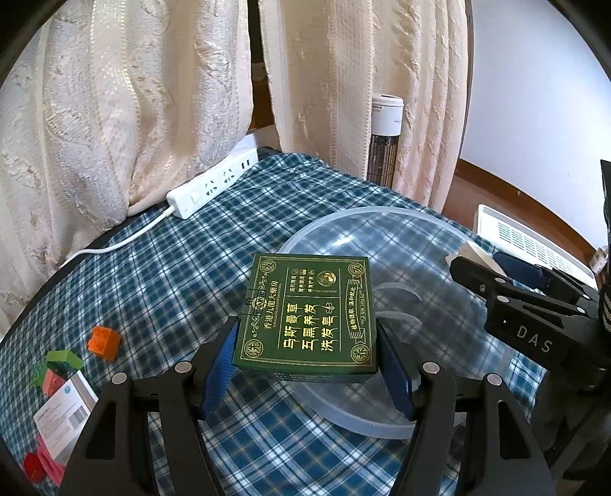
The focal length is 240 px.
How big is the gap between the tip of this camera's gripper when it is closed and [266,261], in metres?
0.039

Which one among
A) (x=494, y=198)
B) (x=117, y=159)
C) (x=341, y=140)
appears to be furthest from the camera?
(x=494, y=198)

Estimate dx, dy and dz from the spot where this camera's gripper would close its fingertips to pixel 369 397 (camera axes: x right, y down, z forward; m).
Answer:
(0.050, 0.074, 0.021)

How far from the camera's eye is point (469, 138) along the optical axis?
5.928 feet

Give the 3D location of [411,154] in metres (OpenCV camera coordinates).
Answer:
(0.507, -0.483, 0.952)

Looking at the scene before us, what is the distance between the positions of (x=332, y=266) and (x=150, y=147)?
1.371ft

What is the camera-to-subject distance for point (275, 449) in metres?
0.126

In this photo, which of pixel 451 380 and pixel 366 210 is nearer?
pixel 451 380

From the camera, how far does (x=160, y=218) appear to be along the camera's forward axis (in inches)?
12.36

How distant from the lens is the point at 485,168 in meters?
1.844

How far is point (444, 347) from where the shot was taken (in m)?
0.169

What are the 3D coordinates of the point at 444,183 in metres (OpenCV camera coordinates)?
(0.932, -0.487, 1.300)

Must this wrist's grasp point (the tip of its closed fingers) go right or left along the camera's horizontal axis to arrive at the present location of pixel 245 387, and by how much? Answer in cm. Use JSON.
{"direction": "left", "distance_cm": 4.8}

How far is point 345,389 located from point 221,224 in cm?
26.5

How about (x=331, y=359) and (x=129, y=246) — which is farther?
(x=129, y=246)

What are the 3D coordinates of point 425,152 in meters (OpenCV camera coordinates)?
(0.662, -0.573, 1.066)

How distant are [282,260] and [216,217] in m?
0.237

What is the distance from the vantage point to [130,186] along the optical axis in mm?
314

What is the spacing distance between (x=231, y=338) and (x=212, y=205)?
12.19 inches

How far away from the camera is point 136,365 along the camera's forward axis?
0.171m

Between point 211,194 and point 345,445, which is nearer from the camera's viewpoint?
point 345,445

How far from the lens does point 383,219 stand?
26.4 cm

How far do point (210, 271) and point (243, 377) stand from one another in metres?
0.133

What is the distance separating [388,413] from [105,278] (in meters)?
0.394

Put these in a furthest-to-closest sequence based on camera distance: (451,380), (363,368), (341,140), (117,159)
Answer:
(341,140) > (117,159) > (363,368) > (451,380)

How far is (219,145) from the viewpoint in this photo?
0.323 m

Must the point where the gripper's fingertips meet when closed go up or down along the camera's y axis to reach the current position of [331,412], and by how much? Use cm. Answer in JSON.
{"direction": "down", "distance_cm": 6.0}
